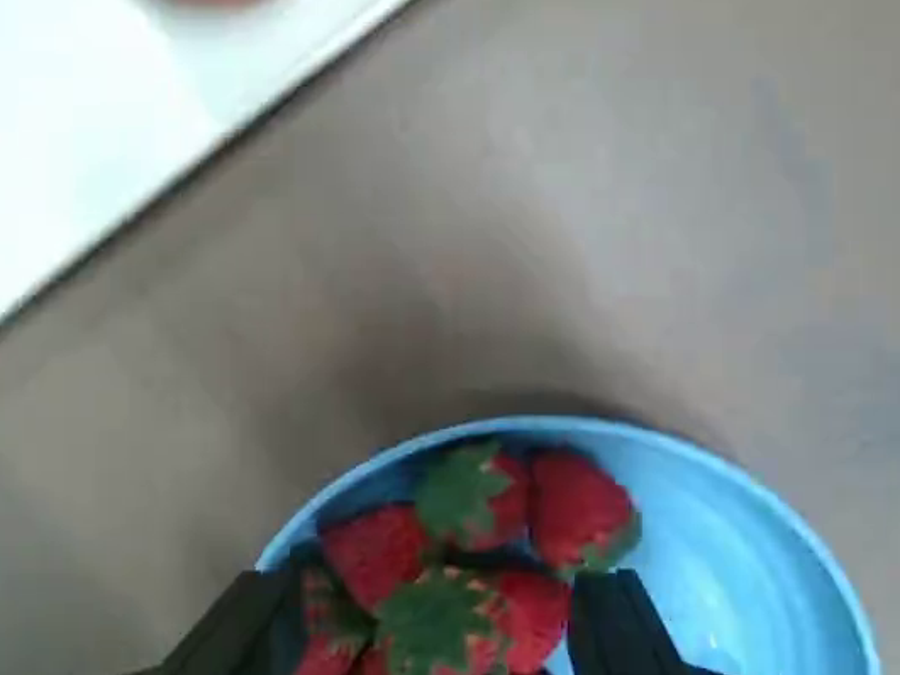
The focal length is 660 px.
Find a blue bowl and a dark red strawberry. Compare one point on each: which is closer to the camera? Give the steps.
Blue bowl: pixel (753, 596), depth ≈ 20.6 cm
Dark red strawberry: pixel (375, 550), depth ≈ 18.2 cm
Compare the depths: 18.2 < 20.6
Closer: dark red strawberry
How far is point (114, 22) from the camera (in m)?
0.182
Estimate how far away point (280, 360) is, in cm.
20.2
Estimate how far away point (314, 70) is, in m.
0.181
